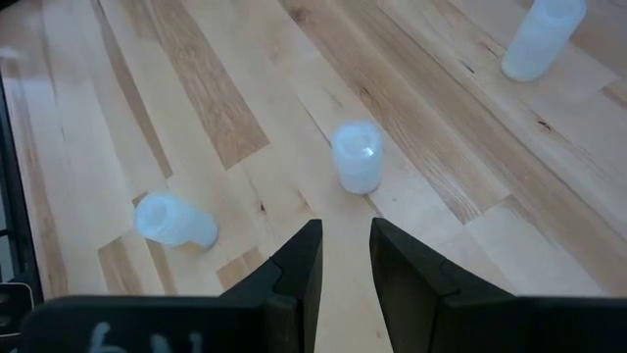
> Give me the range from the camera to the spot at pixel column 469, row 177. I need it in centimetres. Leave out the unit.
24.5
> Give me the range from the camera to the spot at pixel column 497, row 83. I need it in centimetres. Leave out the unit.
27.0
> Give me the range from the camera to the spot at pixel column 513, row 198. I need it in centimetres. Leave out the unit.
23.4
> Give me the range from the camera to the spot at pixel column 295, row 67. I need it in centimetres. Leave out the unit.
31.4
> Give me the range from the camera to the spot at pixel column 438, row 194. I need it in centimetres. Leave out the unit.
24.5
